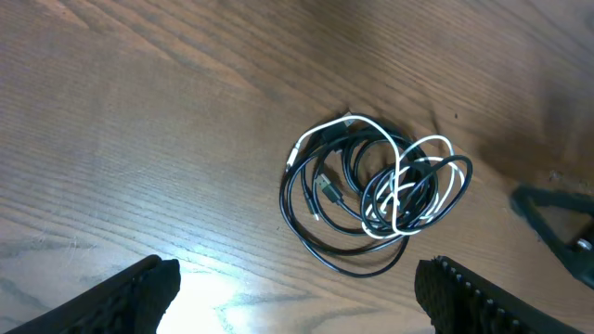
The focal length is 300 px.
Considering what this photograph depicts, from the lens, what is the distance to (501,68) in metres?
0.370

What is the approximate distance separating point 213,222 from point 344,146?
0.155 metres

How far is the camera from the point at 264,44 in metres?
0.298

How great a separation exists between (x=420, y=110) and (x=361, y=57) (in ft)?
0.305

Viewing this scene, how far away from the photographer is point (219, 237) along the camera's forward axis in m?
0.298

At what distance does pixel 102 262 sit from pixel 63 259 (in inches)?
1.23

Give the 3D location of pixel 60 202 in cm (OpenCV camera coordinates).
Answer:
(-21.0, 3.1, 26.2)

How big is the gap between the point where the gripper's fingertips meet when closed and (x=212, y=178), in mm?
216

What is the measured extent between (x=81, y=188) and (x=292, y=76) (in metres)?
0.222

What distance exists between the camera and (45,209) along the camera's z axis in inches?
10.22

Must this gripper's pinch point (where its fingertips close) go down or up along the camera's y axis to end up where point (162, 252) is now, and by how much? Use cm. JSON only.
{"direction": "down", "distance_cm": 4.8}

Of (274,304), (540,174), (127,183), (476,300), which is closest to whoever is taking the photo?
(476,300)

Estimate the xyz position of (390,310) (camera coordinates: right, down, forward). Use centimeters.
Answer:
(10.6, 16.7, 35.0)

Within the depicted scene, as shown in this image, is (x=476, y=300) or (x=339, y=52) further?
(x=339, y=52)

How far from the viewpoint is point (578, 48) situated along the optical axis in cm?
39.9

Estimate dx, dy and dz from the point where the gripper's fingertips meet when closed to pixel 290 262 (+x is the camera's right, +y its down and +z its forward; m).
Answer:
(-0.009, 0.066, 0.222)

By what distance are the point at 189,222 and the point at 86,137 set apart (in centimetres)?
11.7

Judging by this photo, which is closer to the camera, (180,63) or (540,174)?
(180,63)

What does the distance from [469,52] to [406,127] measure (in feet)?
0.405

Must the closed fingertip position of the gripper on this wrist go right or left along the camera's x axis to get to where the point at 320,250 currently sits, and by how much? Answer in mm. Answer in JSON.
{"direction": "right", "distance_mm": 24}

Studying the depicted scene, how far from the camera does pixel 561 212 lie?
407mm

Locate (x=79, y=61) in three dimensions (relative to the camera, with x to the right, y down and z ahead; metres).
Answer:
(-0.191, -0.092, 0.259)

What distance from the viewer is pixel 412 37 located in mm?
337

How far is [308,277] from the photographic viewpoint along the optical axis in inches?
12.72

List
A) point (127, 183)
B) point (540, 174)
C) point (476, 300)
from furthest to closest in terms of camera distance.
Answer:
point (540, 174) > point (127, 183) > point (476, 300)

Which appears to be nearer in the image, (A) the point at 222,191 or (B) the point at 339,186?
(A) the point at 222,191

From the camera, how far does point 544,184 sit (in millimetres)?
398
